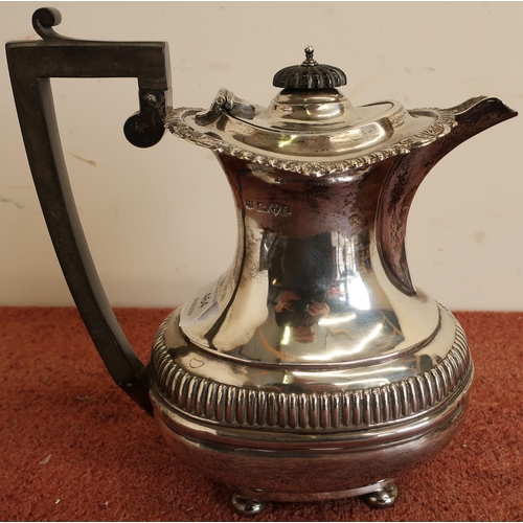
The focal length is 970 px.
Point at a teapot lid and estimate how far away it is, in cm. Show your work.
Pixel: (310, 124)
Opposite edges: (165, 122), (452, 127)
Size in pixels = sqrt((452 - 165)^2 + (127 - 122)^2) = 287 px
Actual size: about 12.5 cm
Depth = focal length * actual size / size in pixels = 970 * 12.5 / 287 = 42.2 cm
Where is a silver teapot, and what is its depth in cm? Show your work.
Pixel: (288, 285)
Opposite edges: (45, 8), (396, 494)
Size in pixels = sqrt((396 - 45)^2 + (494 - 8)^2) = 599 px
Actual size: about 26.5 cm
Depth = focal length * actual size / size in pixels = 970 * 26.5 / 599 = 42.9 cm
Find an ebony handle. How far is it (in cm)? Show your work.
Pixel: (53, 167)
Opposite edges: (57, 10), (144, 409)
Size in pixels = sqrt((144 - 57)^2 + (409 - 10)^2) = 408 px
Actual size: about 18.3 cm
Depth = focal length * actual size / size in pixels = 970 * 18.3 / 408 = 43.5 cm
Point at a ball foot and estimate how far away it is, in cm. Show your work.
Pixel: (248, 505)
Opposite edges: (232, 501), (265, 508)
Size in pixels = sqrt((265 - 232)^2 + (508 - 501)^2) = 34 px
Actual size: about 1.6 cm
Depth = focal length * actual size / size in pixels = 970 * 1.6 / 34 = 45.6 cm
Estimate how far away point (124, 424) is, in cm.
54.7
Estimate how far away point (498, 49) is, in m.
0.622
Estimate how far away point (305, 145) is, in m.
0.414
